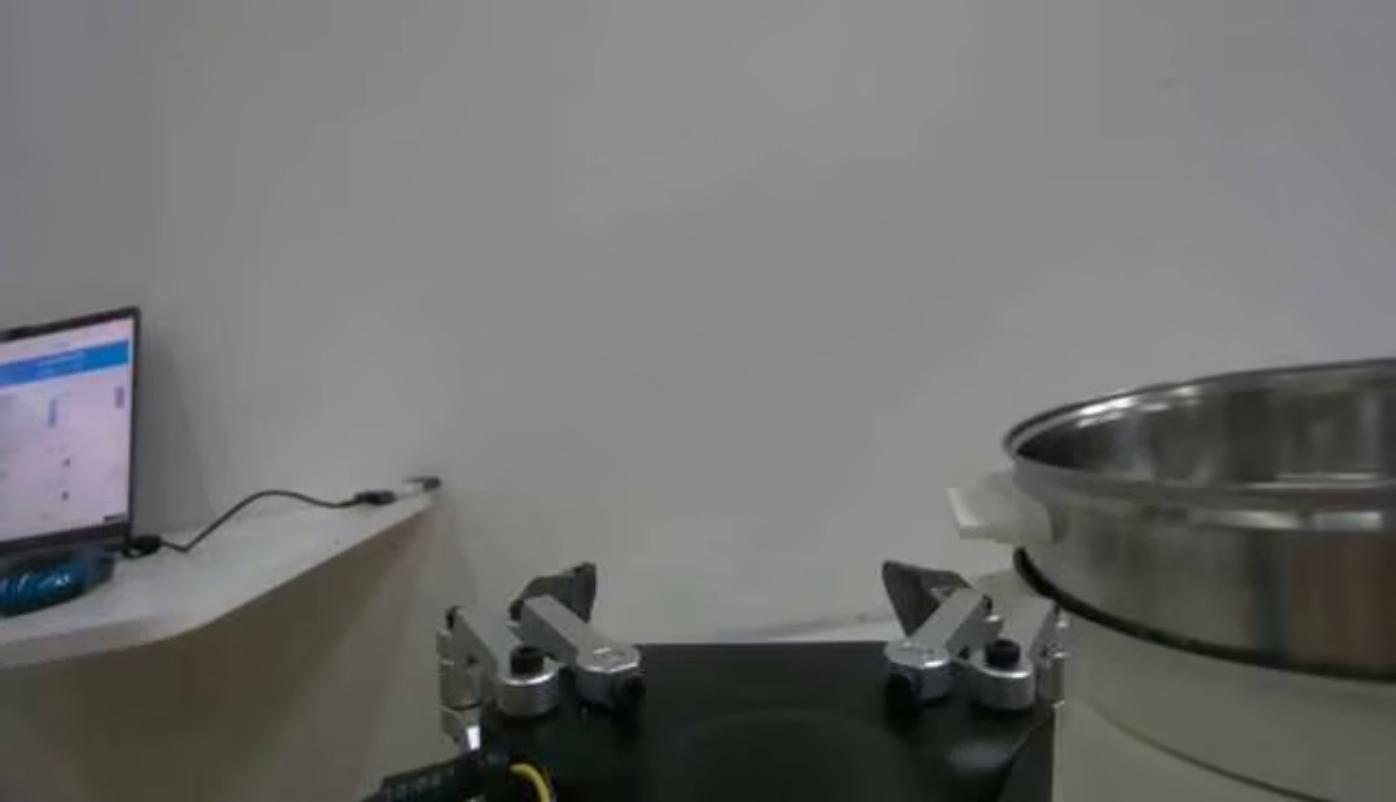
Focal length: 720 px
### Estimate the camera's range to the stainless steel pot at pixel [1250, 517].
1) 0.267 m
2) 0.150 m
1)

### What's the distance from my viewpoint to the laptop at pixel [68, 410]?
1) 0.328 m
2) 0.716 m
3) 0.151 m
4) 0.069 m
2)

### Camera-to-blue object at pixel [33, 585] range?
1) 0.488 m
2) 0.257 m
1)

